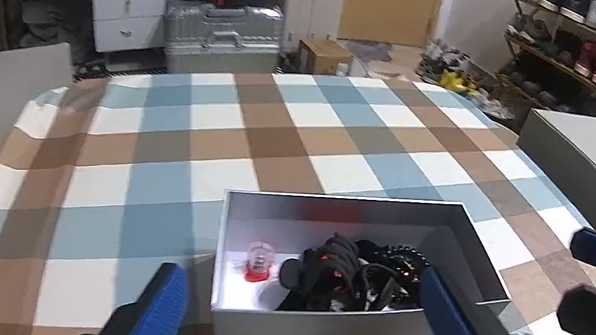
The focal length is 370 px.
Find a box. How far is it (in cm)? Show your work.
Location: (318, 56)
Endpoints: (300, 56), (353, 58)
Size in pixels = sqrt((353 - 300)**2 + (58 - 56)**2) = 53 px
True size ~ 23.1 cm
Depth = focal length * true size / size in pixels = 370 * 23.1 / 53 = 161.3 cm
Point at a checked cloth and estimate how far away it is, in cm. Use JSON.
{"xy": [108, 180], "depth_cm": 32.9}
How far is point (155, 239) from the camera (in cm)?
28.3
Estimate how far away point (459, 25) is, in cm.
219.1
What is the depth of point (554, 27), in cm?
133.5
